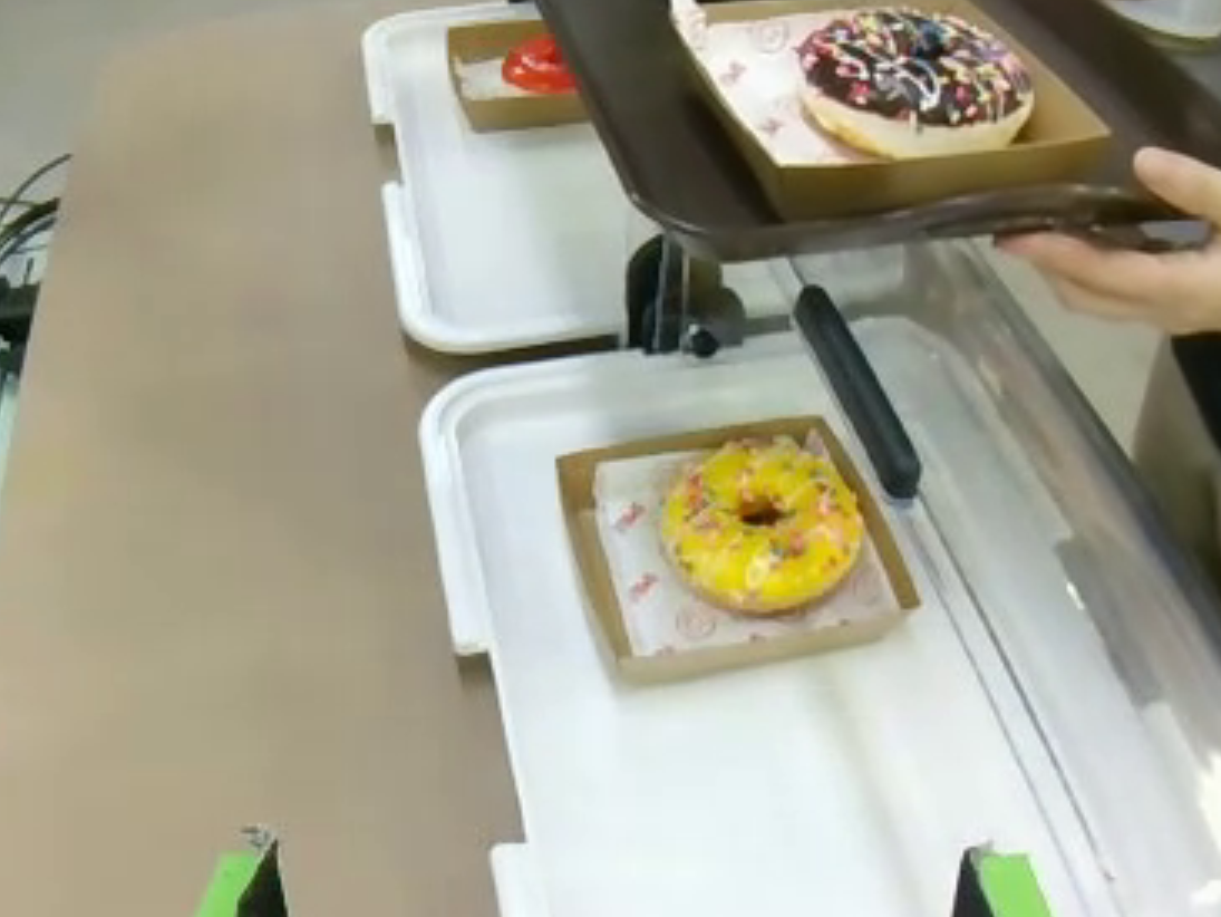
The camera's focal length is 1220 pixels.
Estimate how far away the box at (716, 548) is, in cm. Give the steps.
Physical span ≈ 14.9 cm
Edges: (578, 575), (884, 517)
Apparent span = √((884 - 578)² + (575 - 517)²) = 311 px
Depth = focal length × physical span / apparent span = 1220 × 14.9 / 311 = 58.5 cm
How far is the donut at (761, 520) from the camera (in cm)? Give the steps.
Physical span ≈ 9.2 cm
Edges: (677, 570), (845, 486)
Apparent span = √((845 - 677)² + (570 - 486)²) = 188 px
Depth = focal length × physical span / apparent span = 1220 × 9.2 / 188 = 59.7 cm
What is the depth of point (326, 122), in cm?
89.2
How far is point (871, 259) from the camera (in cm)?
71.9
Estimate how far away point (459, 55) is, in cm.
92.8
